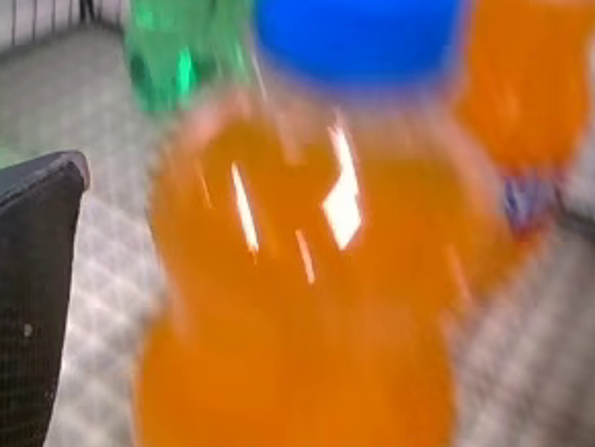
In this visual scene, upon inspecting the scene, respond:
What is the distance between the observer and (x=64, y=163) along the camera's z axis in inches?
3.81

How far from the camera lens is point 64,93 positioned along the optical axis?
38.1cm

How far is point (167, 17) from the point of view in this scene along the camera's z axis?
0.319 metres

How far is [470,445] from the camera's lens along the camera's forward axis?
10.09 inches

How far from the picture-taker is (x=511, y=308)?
1.002 ft

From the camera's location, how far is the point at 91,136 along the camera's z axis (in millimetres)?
353

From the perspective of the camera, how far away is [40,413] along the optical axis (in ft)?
0.275

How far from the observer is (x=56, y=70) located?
39.6cm

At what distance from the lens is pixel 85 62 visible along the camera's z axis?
40.6 cm
